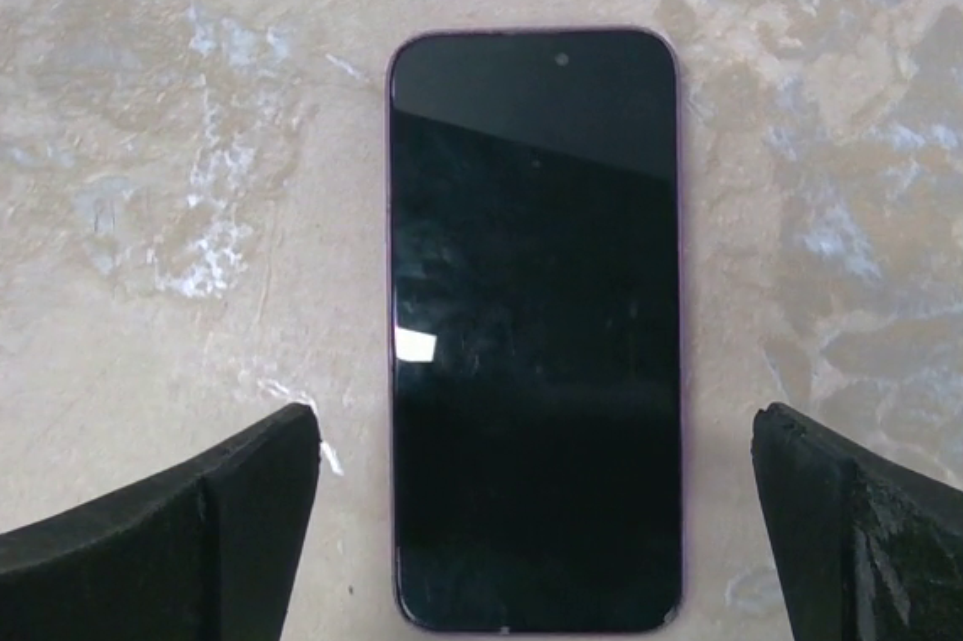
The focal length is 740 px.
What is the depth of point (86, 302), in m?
0.185
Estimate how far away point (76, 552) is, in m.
0.075
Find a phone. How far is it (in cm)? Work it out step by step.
Location: (537, 403)
Edges: (531, 31), (539, 632)
Size in the image = √((539 - 531)² + (632 - 31)²) = 601 px
Physical size ≈ 14.5 cm
Distance = focal length · physical size / size in the image = 740 · 14.5 / 601 = 17.9 cm
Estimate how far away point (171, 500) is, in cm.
9.3
